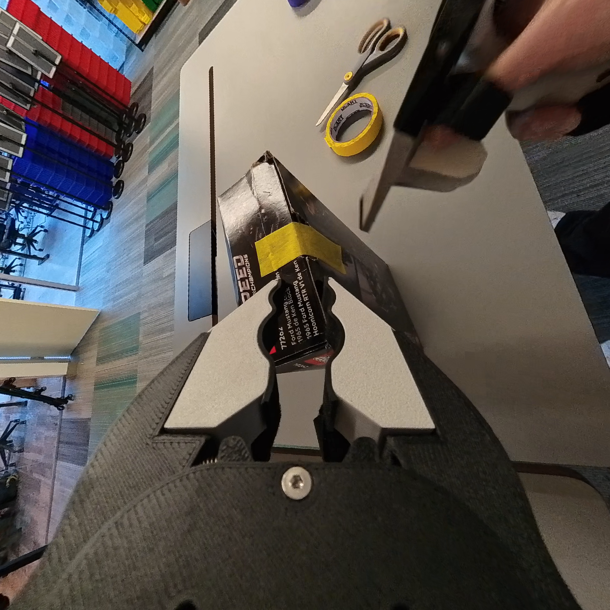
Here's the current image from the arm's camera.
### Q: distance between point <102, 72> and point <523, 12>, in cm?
501.6 cm

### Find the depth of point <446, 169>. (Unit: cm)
15.5 cm

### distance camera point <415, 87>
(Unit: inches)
5.3 in

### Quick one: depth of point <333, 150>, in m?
0.465 m

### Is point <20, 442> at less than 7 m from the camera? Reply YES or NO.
YES

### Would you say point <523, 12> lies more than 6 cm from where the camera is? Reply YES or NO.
YES

